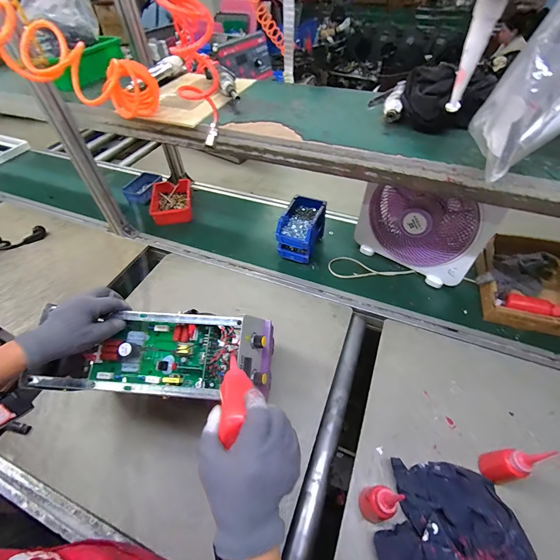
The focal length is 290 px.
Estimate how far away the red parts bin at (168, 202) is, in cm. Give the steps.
Opposite edges: (167, 181), (167, 225)
Physical size ≈ 15.9 cm
Size in pixels = 225 - 181 = 44 px
Depth = focal length · physical size / size in pixels = 290 · 15.9 / 44 = 104.8 cm
